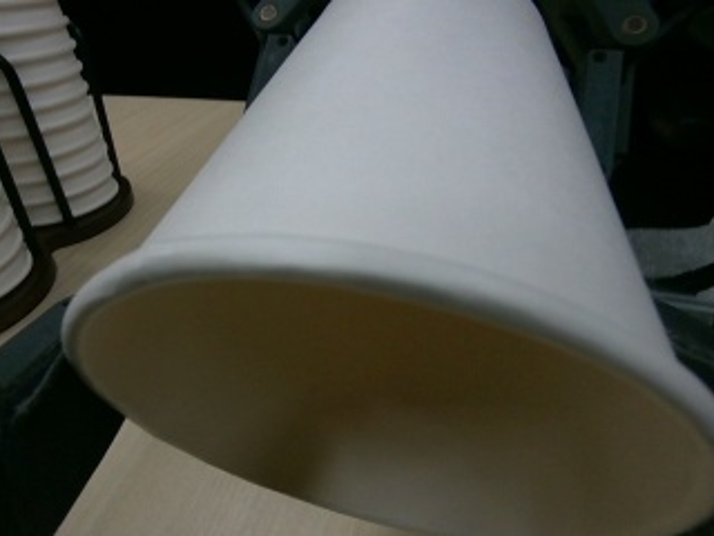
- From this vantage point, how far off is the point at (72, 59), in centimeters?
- Around 28.5 centimeters.
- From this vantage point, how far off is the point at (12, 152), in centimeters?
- Around 26.7 centimeters.
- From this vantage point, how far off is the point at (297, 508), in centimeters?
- Around 17.3 centimeters.
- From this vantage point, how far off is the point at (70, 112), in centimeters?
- Around 28.9 centimeters.
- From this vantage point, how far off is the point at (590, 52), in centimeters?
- Around 10.1 centimeters.
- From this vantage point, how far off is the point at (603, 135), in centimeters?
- Around 9.4 centimeters.
